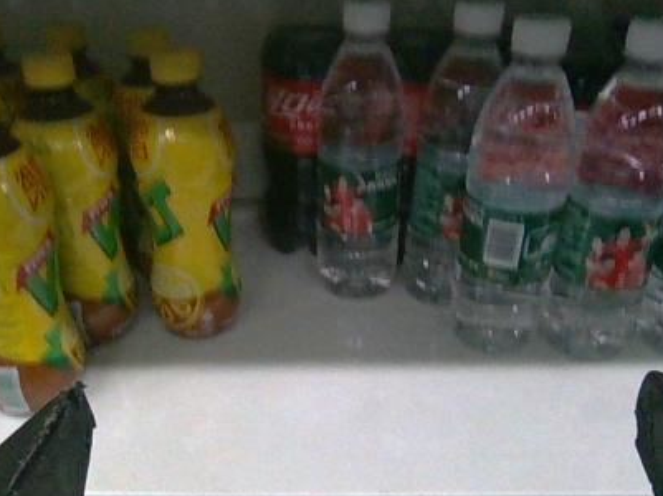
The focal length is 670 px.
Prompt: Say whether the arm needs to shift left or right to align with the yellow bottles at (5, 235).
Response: left

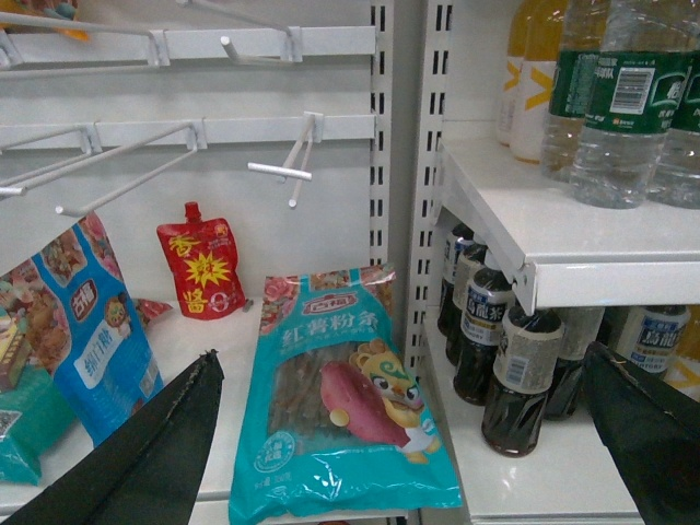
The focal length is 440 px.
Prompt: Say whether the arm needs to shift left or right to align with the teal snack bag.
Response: left

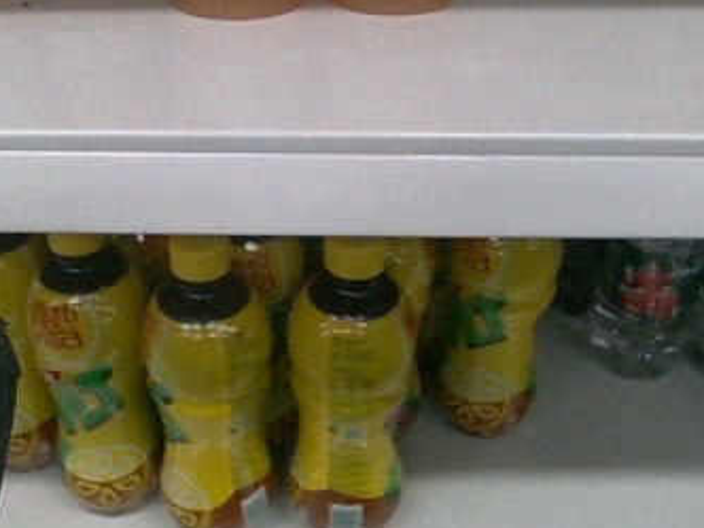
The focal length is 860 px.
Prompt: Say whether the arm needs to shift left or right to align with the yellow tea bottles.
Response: left

